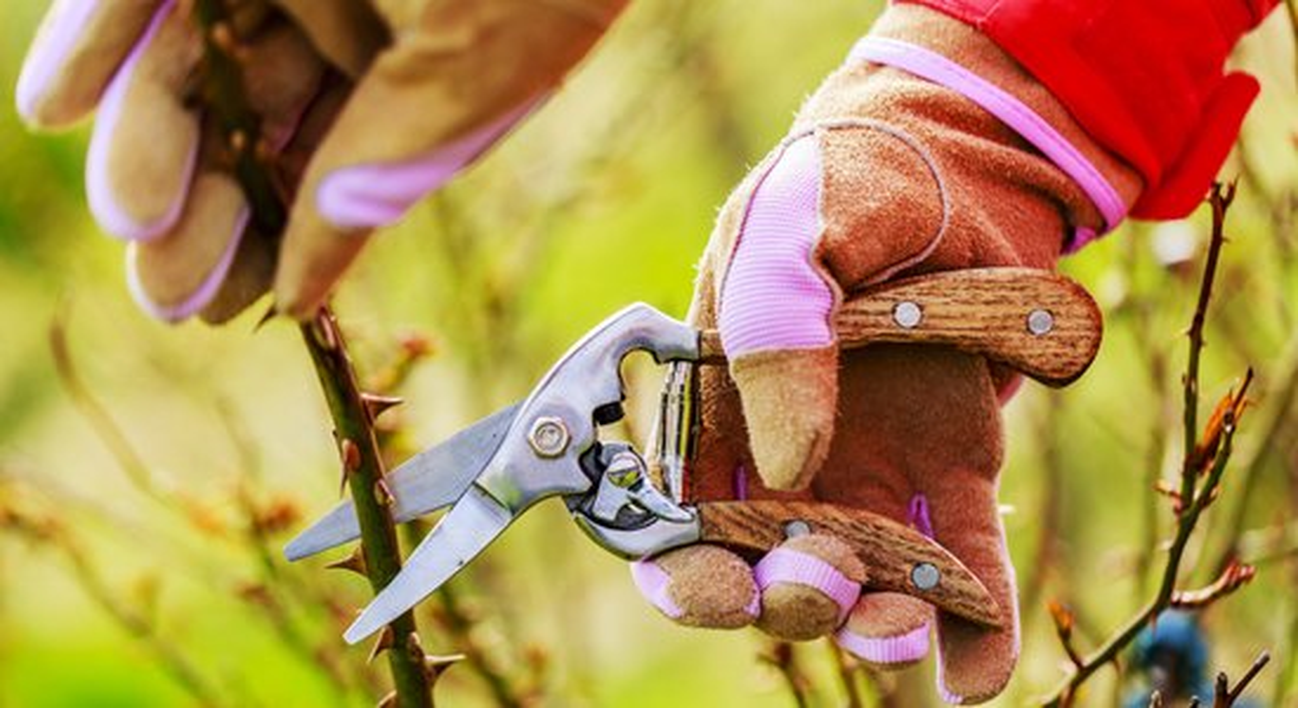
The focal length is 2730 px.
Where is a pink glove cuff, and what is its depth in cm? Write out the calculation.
Location: (1006, 116)
Opposite edges: (864, 38), (1124, 211)
Apparent size = √((1124 − 864)² + (211 − 38)²) = 312 px
Physical size ≈ 7.8 cm
Depth = focal length × physical size ÷ apparent size = 2730 × 7.8 ÷ 312 = 68.2 cm
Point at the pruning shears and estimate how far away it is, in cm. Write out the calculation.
Location: (654, 489)
Opposite edges: (286, 553), (1093, 348)
Apparent size = √((1093 − 286)² + (553 − 348)²) = 833 px
Physical size ≈ 20.2 cm
Depth = focal length × physical size ÷ apparent size = 2730 × 20.2 ÷ 833 = 66.2 cm
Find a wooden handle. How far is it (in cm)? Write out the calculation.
Location: (973, 322)
Opposite edges: (704, 331), (1100, 322)
Apparent size = √((1100 − 704)² + (331 − 322)²) = 396 px
Physical size ≈ 9.6 cm
Depth = focal length × physical size ÷ apparent size = 2730 × 9.6 ÷ 396 = 66.2 cm
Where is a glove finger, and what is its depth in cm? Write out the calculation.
Location: (779, 317)
Opposite edges: (775, 154), (787, 487)
Apparent size = √((787 − 775)² + (487 − 154)²) = 333 px
Physical size ≈ 7.6 cm
Depth = focal length × physical size ÷ apparent size = 2730 × 7.6 ÷ 333 = 62.3 cm
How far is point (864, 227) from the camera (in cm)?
63.9
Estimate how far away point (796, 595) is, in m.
0.64
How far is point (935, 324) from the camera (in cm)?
65.5
